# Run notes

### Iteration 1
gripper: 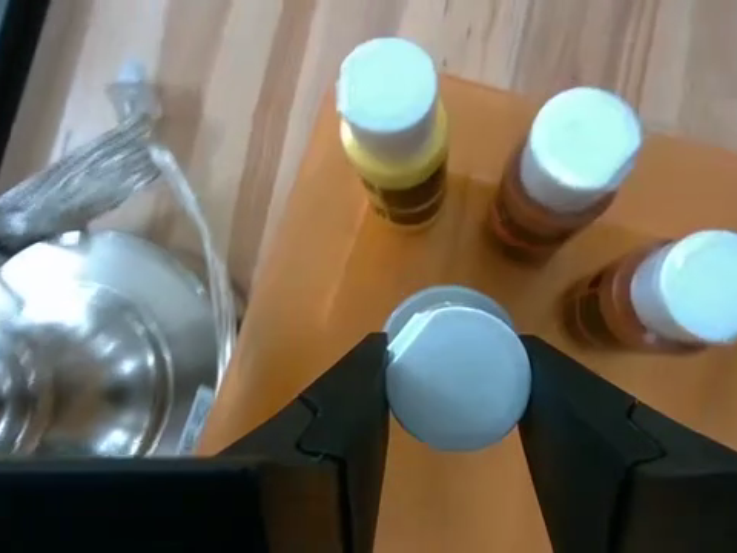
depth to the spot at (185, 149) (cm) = 24.6
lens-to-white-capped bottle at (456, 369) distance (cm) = 9.0
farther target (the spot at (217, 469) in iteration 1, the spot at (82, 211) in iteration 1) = spot at (82, 211) in iteration 1

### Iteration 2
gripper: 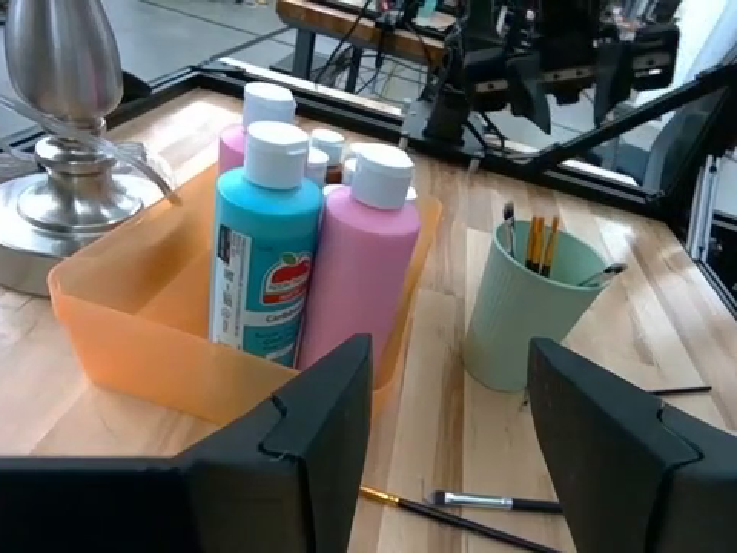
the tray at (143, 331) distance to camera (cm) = 25.4

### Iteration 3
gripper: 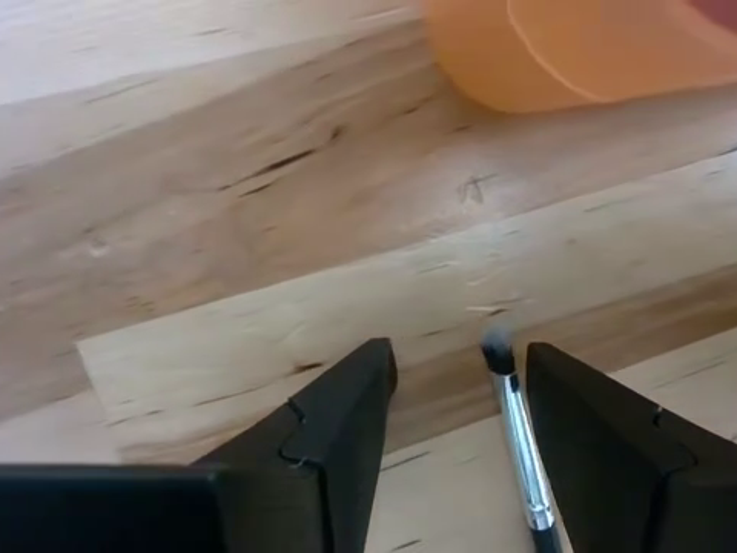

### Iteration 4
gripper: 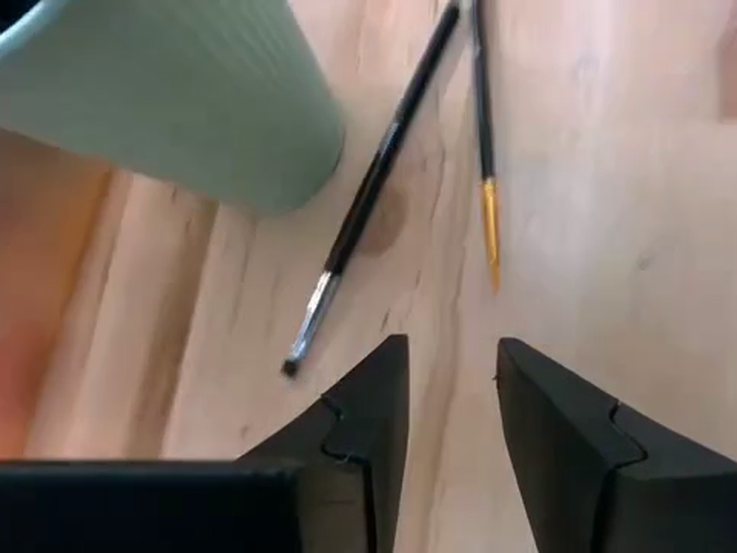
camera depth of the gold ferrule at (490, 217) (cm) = 15.7
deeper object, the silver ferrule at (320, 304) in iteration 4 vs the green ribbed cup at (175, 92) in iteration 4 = silver ferrule
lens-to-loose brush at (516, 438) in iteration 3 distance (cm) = 9.6
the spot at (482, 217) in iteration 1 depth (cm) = 22.0
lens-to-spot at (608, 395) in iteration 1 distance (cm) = 7.4
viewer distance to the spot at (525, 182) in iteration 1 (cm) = 13.4
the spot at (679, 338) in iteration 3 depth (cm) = 9.5
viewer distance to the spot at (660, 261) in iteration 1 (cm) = 11.5
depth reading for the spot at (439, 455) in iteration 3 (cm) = 9.5
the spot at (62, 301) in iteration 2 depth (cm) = 25.9
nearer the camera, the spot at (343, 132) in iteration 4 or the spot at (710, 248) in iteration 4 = spot at (710, 248) in iteration 4
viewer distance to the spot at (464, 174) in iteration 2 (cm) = 71.0
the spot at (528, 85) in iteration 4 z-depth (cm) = 16.3
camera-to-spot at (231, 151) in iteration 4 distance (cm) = 13.5
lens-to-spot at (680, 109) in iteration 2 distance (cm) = 69.4
